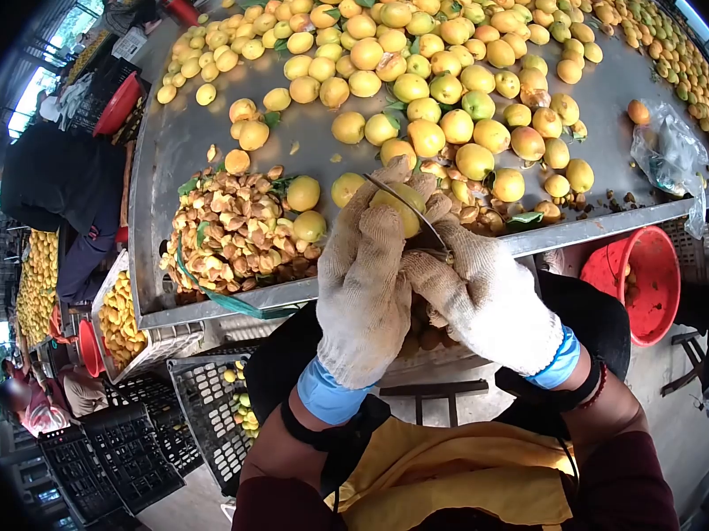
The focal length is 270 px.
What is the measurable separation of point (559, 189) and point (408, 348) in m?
0.460

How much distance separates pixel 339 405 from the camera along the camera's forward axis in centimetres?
20.1

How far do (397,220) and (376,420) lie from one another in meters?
0.228

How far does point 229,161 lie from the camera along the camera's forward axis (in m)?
0.403

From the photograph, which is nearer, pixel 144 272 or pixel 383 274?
pixel 383 274

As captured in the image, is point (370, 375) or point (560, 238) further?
point (560, 238)

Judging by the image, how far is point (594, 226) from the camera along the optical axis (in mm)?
242

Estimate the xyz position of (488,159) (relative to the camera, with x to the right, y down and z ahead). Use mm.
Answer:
(167, -136, 296)

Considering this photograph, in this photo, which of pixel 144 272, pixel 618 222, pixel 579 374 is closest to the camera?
pixel 579 374

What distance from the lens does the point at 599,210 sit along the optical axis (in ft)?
0.923

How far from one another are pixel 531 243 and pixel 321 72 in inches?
15.90

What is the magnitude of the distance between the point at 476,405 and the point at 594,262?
56.2 cm

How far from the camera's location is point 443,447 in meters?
0.291

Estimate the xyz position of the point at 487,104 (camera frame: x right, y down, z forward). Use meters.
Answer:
(0.180, -0.226, 0.297)

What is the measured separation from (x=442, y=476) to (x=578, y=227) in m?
0.361

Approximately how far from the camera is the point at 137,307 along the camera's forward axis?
0.418 meters

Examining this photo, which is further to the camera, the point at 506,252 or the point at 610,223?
the point at 610,223

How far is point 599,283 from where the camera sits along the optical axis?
509mm

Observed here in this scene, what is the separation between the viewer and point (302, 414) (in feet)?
0.715

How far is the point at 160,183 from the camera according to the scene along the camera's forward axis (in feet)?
1.612

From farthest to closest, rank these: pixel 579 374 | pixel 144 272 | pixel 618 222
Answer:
1. pixel 144 272
2. pixel 618 222
3. pixel 579 374

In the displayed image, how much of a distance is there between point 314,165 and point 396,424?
0.432 metres

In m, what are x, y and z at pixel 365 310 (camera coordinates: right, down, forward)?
(0.006, 0.027, 0.167)
